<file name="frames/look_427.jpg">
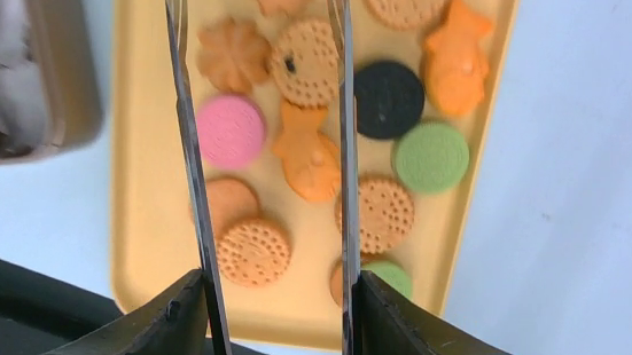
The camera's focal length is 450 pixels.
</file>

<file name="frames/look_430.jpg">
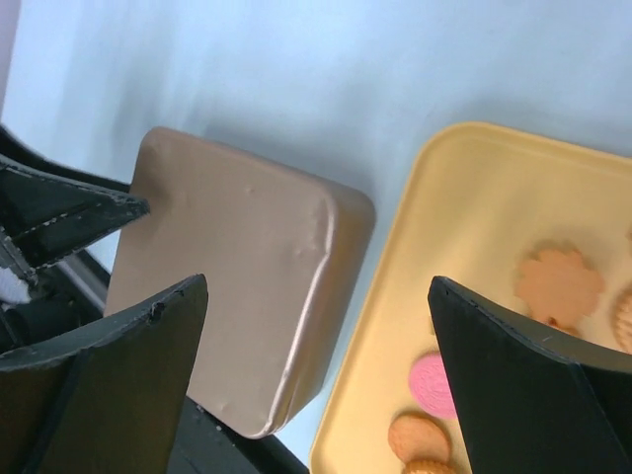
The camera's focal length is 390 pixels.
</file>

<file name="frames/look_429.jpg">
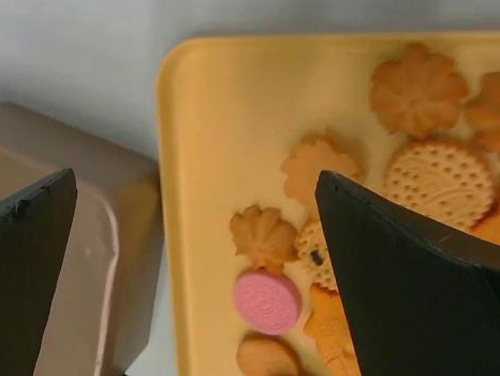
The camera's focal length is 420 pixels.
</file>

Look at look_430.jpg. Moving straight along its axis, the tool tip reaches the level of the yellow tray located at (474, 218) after 8.4 cm.
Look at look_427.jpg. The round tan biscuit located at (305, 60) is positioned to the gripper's right.
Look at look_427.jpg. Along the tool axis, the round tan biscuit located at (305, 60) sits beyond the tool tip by 15.0 cm.
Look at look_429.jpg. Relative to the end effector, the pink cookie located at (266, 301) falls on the right.
